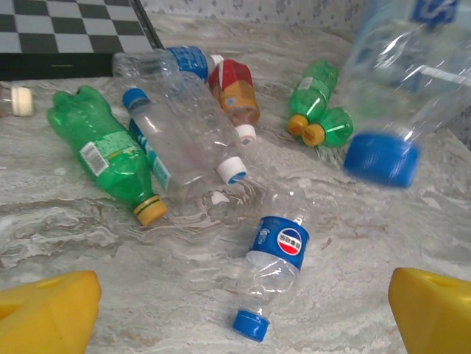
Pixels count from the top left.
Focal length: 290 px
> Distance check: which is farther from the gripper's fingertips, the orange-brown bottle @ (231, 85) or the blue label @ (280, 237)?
the orange-brown bottle
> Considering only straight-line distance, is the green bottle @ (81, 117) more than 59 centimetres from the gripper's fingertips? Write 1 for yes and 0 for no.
0
